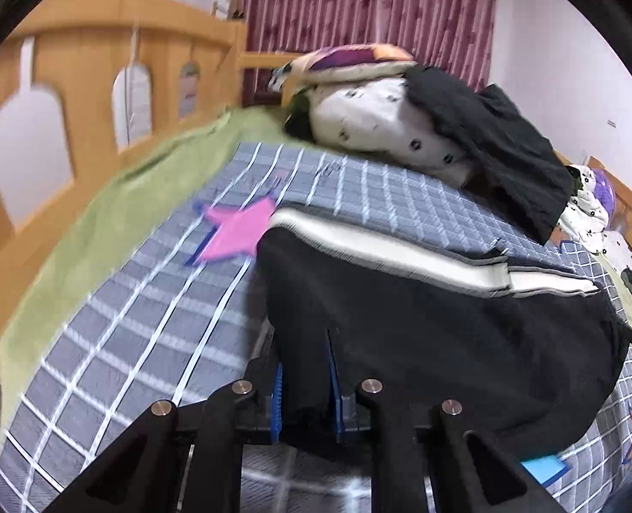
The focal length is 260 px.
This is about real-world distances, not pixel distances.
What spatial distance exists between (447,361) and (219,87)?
3.215 feet

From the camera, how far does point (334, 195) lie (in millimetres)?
414

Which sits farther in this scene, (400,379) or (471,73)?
(471,73)

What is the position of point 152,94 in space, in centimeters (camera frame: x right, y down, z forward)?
(-34.3, -35.4, 40.6)

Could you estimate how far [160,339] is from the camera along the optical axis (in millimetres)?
178

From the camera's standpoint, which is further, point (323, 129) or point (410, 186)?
point (323, 129)

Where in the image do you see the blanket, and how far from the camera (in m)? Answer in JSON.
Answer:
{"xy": [107, 229], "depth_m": 0.270}

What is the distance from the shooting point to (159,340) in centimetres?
17.7

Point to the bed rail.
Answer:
(73, 69)

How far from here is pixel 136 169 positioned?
0.380m

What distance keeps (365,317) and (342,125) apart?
495 millimetres

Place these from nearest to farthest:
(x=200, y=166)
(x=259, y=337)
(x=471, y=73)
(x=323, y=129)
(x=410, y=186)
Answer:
1. (x=259, y=337)
2. (x=200, y=166)
3. (x=410, y=186)
4. (x=323, y=129)
5. (x=471, y=73)

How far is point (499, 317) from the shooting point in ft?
0.758

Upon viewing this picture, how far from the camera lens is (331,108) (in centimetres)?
55.4

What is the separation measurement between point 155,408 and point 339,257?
0.204 metres

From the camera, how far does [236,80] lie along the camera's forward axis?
2.606ft

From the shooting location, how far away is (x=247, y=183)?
407 mm

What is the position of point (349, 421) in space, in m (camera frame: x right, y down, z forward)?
(0.010, 0.047, 0.064)

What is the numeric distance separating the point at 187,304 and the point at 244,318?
0.177 ft

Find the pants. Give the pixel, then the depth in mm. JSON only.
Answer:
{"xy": [437, 335], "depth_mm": 207}
